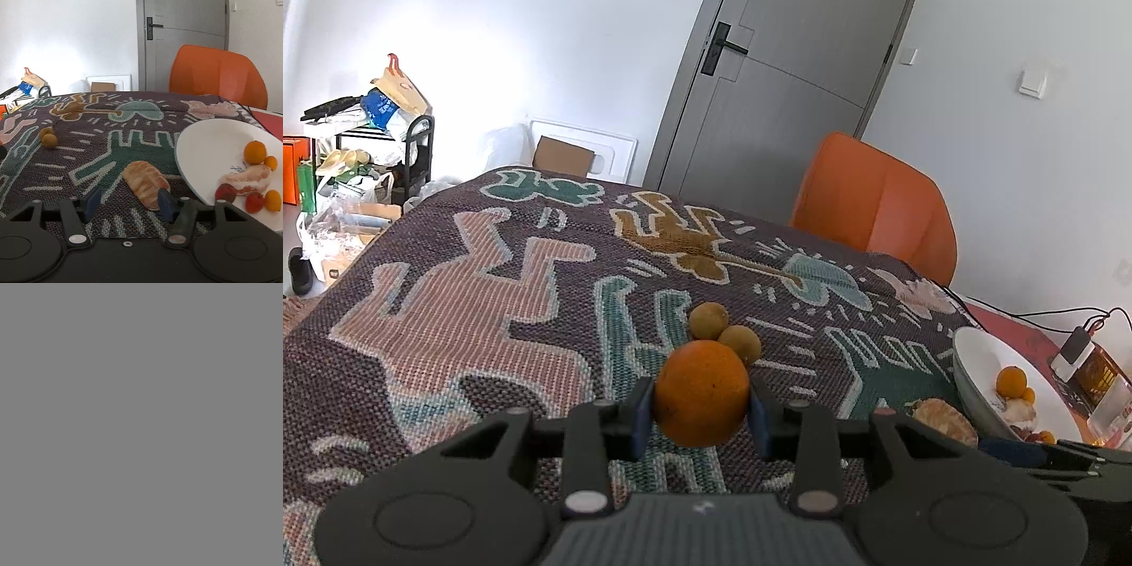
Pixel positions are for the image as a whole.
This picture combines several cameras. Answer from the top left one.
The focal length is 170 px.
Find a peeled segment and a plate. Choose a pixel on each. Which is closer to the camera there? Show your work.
Peeled segment: at (144, 183), depth ≈ 17.6 cm
Plate: at (202, 145), depth ≈ 22.6 cm
Depths: 17.6 < 22.6
Closer: peeled segment
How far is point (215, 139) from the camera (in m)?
0.237
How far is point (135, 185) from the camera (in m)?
0.183
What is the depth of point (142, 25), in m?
1.237
